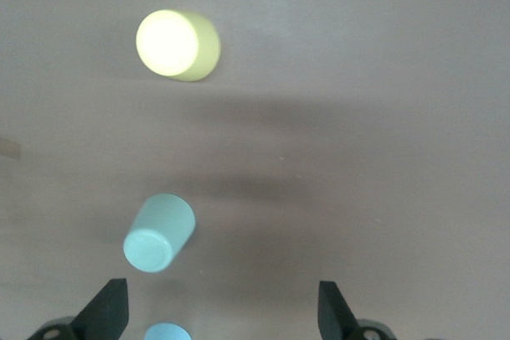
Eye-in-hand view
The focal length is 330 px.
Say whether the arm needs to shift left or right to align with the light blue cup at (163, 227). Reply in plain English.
I'd say left.

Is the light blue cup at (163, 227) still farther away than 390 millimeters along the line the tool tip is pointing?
nope

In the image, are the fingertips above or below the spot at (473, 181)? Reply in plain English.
In the image, the fingertips are below the spot at (473, 181).

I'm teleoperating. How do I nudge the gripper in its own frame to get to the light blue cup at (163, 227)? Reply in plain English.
Shift 84 millimeters left, 29 millimeters down and 205 millimeters forward.

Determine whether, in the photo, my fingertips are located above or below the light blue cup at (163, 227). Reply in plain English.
In the photo, the fingertips are below the light blue cup at (163, 227).

